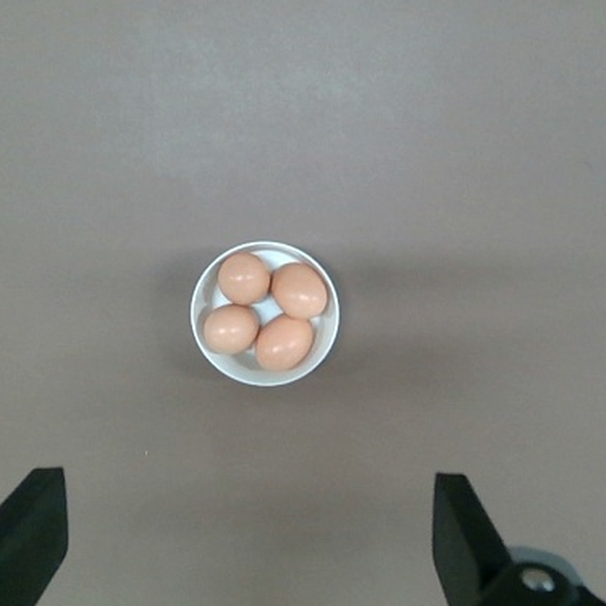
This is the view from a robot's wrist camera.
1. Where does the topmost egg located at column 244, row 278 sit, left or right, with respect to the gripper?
left
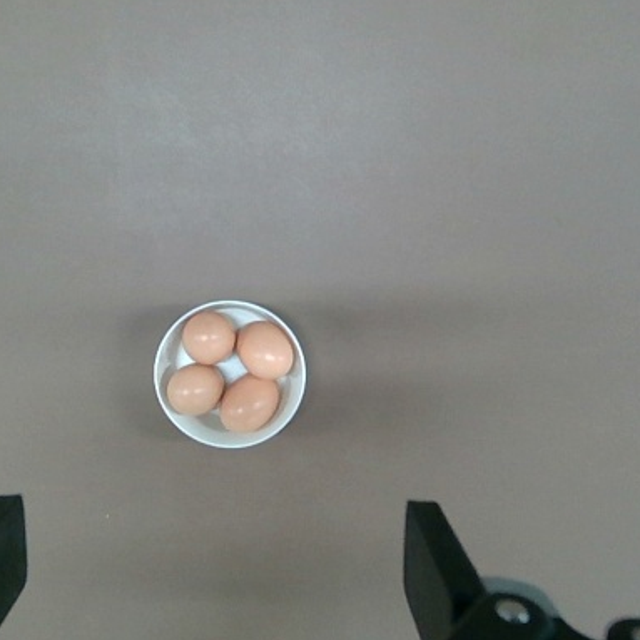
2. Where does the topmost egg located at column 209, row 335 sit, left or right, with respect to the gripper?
left
